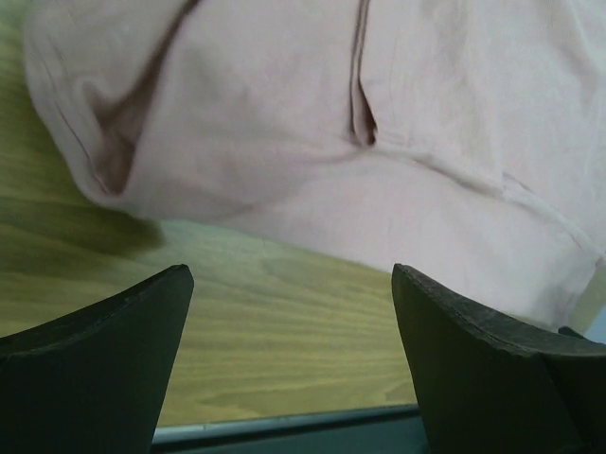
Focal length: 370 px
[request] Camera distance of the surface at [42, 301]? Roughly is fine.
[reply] Approx. 6 inches
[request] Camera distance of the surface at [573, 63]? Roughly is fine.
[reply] Approx. 11 inches
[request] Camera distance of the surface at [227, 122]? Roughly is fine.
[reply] Approx. 6 inches
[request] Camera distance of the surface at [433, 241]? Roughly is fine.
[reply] Approx. 11 inches
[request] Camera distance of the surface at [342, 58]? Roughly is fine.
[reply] Approx. 7 inches
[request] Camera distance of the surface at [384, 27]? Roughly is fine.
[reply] Approx. 7 inches
